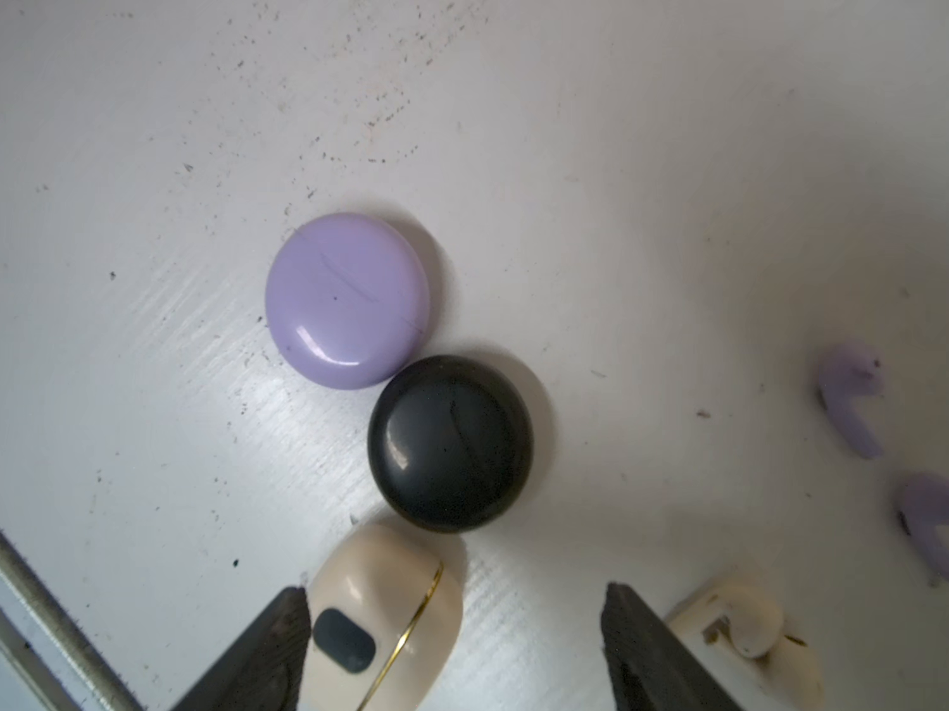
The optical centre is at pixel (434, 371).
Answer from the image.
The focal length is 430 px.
What is the camera-relative position of the lavender earbud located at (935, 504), in cm, with the axes x forward, y right, z down? (12.2, 13.8, 3.7)
